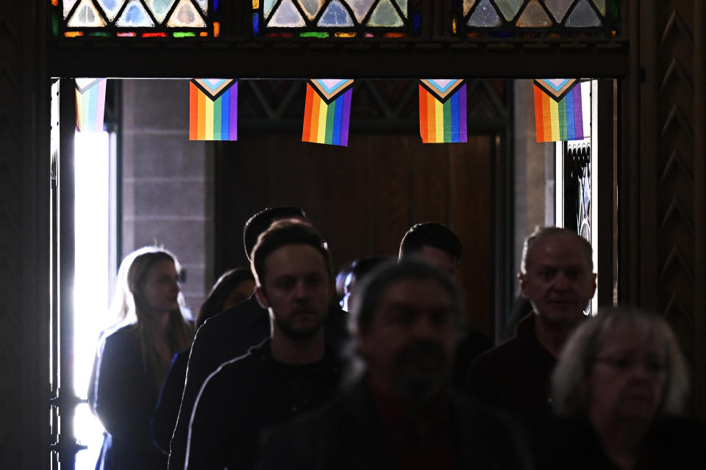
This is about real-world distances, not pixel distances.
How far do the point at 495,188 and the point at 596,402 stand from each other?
13.8 metres

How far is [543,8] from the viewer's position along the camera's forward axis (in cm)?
943

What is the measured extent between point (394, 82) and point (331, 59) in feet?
31.4

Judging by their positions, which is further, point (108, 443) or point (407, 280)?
point (108, 443)

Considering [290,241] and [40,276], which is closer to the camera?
[290,241]

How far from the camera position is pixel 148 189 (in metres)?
18.0

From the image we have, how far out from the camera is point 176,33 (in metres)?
9.30

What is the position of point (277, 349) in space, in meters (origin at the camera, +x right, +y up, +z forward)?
(-0.23, -0.36, 6.64)

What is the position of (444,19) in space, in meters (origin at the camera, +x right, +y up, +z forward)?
(0.40, 0.94, 9.34)

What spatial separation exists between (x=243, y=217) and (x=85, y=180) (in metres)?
1.42

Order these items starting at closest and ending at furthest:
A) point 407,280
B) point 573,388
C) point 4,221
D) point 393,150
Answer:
point 407,280, point 573,388, point 4,221, point 393,150

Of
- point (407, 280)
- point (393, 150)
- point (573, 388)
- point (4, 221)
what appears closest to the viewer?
point (407, 280)

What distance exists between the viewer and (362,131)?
62.0 ft

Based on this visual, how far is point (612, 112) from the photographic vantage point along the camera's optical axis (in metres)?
9.90

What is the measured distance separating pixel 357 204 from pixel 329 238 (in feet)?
1.29

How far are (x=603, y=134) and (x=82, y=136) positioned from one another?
977 centimetres

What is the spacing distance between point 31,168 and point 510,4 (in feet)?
7.28

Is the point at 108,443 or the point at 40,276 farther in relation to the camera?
the point at 108,443

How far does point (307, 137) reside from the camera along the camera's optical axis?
10.2m

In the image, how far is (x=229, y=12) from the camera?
9.33 m

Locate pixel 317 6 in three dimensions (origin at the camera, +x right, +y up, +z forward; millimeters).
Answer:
(-156, 1004, 9359)

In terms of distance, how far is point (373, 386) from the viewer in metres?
4.60

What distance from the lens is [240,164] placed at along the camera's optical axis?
18953 mm
